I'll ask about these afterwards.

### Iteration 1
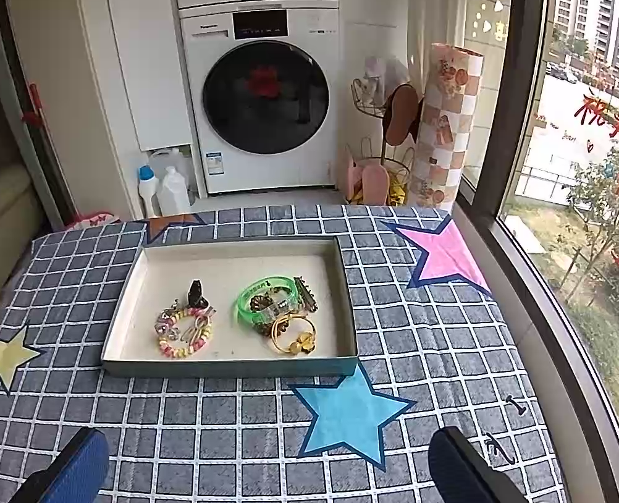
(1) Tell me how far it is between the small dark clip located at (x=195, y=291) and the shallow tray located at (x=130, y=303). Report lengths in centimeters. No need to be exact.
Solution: About 10 cm
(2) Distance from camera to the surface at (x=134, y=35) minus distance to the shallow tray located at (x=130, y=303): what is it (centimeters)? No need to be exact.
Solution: About 74 cm
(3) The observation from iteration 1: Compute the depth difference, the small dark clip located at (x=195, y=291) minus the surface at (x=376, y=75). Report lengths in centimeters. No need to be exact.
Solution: About -86 cm
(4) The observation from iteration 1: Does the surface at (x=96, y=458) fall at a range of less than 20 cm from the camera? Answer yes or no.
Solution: Yes

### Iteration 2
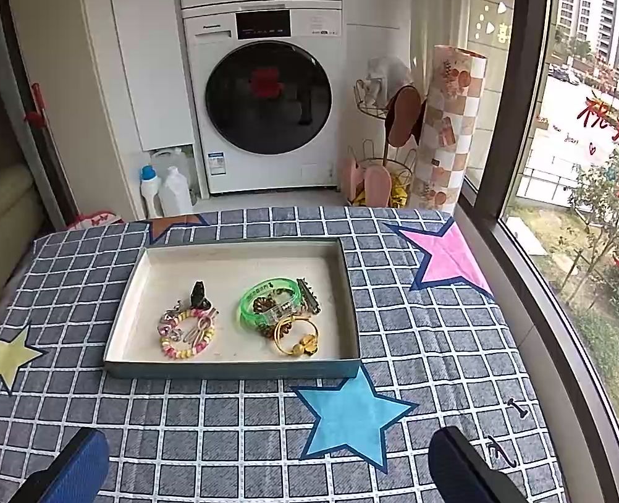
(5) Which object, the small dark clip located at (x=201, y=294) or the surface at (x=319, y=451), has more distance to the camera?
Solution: The small dark clip located at (x=201, y=294)
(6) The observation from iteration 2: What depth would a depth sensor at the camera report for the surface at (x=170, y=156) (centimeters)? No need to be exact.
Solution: About 158 cm
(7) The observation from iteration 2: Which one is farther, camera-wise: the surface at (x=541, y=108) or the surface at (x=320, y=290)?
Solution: The surface at (x=541, y=108)
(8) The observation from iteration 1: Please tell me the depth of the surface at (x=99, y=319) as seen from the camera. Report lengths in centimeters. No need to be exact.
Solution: About 46 cm
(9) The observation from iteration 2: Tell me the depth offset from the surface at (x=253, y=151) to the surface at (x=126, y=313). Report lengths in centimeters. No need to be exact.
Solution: About -113 cm
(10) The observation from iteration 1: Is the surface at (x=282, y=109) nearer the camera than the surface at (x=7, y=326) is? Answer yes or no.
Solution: No
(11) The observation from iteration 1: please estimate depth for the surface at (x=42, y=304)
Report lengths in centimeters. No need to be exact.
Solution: About 48 cm
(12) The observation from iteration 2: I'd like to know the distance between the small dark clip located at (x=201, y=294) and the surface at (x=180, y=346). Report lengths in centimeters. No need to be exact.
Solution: About 7 cm
